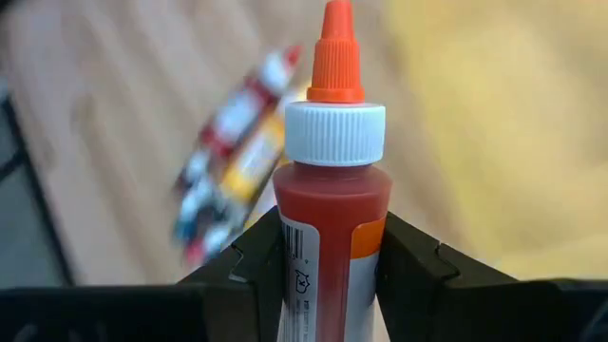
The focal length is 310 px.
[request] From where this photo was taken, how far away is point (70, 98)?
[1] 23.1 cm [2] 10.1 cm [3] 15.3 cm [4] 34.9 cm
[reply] 4
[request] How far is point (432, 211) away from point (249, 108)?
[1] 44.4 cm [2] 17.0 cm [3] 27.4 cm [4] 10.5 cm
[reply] 2
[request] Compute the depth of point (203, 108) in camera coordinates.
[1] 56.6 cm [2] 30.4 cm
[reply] 2
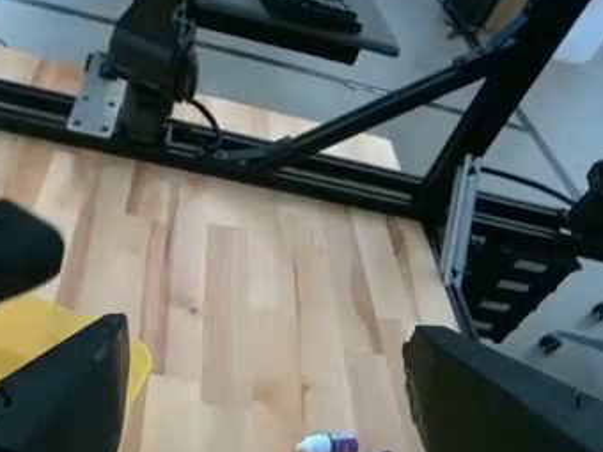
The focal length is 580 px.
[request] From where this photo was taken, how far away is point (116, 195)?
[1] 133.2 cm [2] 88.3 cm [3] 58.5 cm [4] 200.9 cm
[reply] 3
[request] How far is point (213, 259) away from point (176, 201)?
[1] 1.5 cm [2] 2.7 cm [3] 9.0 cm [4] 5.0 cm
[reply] 3
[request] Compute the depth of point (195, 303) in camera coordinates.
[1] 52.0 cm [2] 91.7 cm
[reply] 1
